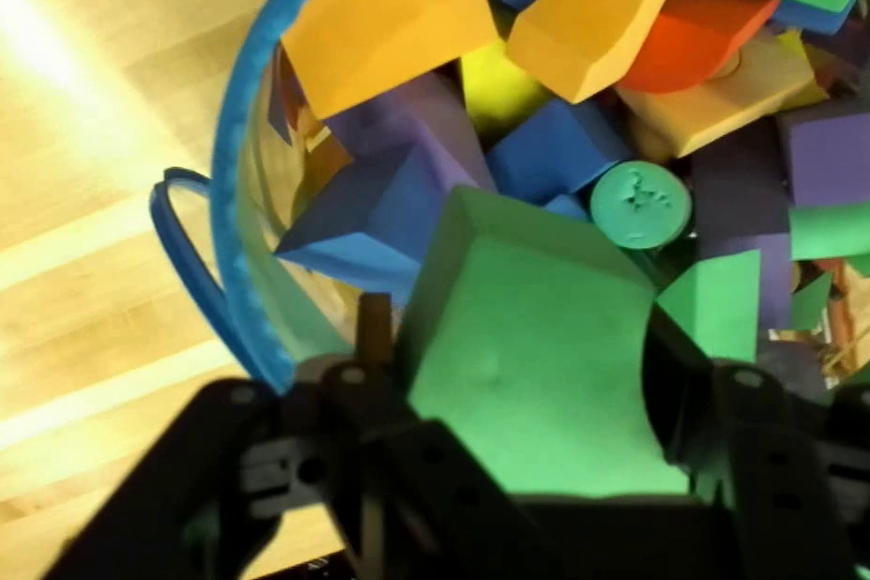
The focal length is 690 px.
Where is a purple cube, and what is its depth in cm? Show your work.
Position in the image: (838, 154)
Edges: (830, 98), (850, 205)
Apparent size = √((850 - 830)² + (205 - 98)²) = 109 px
Physical size ≈ 4.5 cm
Distance from the camera = focal length × physical size / apparent size = 690 × 4.5 / 109 = 28.5 cm
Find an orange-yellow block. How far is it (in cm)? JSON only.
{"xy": [388, 37], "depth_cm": 23.0}
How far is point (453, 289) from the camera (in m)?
0.136
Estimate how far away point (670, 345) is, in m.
0.140
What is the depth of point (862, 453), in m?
0.112
